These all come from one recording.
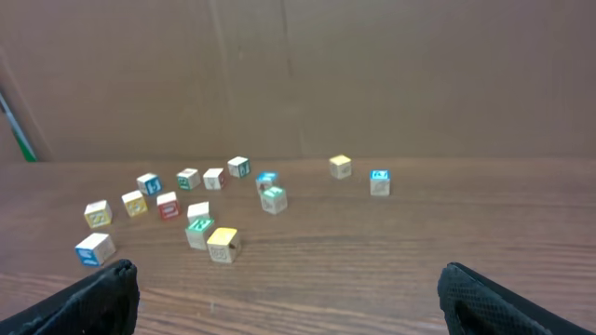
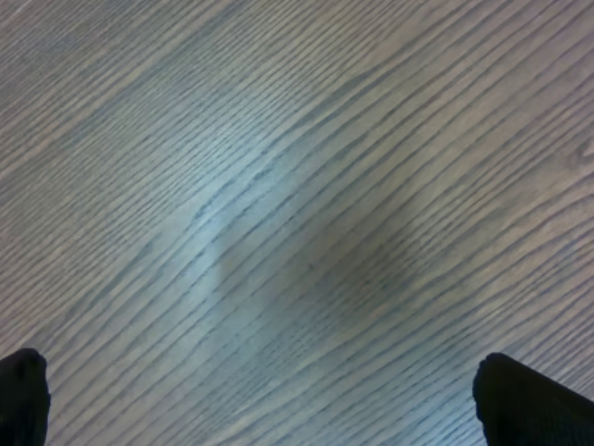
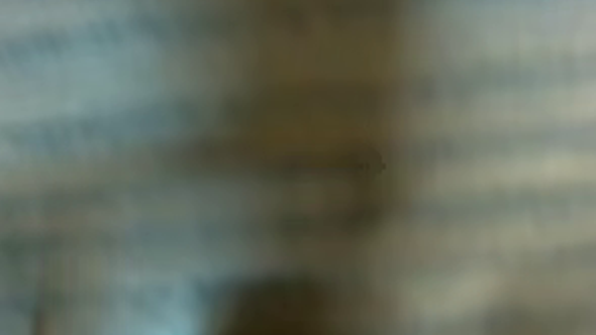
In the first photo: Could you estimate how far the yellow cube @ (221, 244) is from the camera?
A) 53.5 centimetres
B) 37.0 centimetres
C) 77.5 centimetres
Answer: B)
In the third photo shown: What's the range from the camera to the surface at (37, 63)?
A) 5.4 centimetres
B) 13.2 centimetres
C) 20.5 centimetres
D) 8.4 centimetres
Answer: D)
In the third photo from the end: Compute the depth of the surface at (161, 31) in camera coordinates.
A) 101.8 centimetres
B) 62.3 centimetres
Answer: B)
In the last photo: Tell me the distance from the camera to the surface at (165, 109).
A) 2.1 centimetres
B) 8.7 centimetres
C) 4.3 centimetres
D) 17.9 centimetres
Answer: B)
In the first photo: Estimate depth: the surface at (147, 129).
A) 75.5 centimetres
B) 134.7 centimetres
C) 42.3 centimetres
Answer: A)
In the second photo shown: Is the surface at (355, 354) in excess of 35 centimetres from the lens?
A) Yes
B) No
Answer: B)
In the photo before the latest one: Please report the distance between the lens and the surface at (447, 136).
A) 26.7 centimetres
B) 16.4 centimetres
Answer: A)
